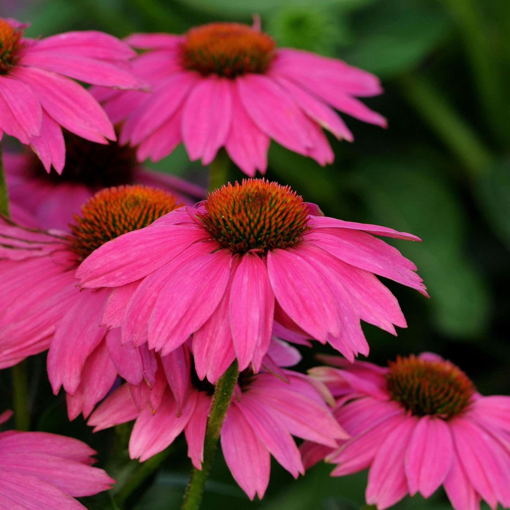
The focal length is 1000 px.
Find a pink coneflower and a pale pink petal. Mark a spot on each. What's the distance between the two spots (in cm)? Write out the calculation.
Pink coneflower: pixel (249, 276), depth ~ 25.8 cm
Pale pink petal: pixel (134, 255), depth ~ 26.0 cm
Difference across the image ~ 3.0 cm
Depth difference = 26.0 - 25.8 = 0.2 cm
Distance = sqrt(difference across the image**2 + depth difference**2) = sqrt(3.0**2 + 0.2**2) = 3.0 cm
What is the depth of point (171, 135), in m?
0.361
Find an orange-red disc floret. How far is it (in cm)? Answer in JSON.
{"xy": [118, 215], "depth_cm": 30.4}
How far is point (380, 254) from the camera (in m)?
0.270
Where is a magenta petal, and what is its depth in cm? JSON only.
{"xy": [251, 311], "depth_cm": 24.8}
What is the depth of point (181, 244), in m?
0.265
